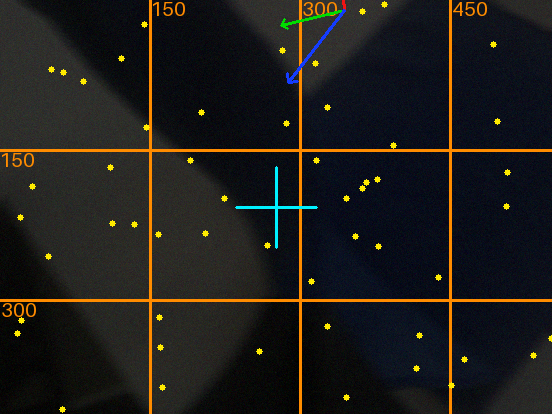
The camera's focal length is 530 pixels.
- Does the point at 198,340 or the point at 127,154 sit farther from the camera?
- The point at 127,154.
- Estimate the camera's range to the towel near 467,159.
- Approximately 45.4 centimeters.
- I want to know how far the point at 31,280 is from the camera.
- Approximately 57.2 centimeters.
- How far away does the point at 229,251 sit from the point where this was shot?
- Approximately 47.8 centimeters.
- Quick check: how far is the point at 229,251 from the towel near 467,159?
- Approximately 22.5 centimeters.
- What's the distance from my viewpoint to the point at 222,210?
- Approximately 49.8 centimeters.
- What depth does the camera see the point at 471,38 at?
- Approximately 50.9 centimeters.
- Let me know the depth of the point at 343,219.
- Approximately 46.1 centimeters.
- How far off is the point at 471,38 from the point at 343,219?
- Approximately 22.4 centimeters.
